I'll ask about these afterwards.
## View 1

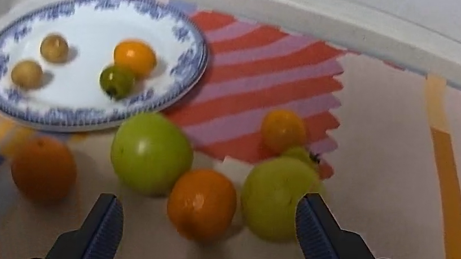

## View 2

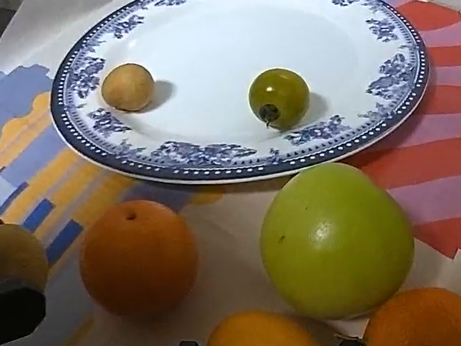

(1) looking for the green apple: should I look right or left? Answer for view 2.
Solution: right
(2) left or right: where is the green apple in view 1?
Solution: left
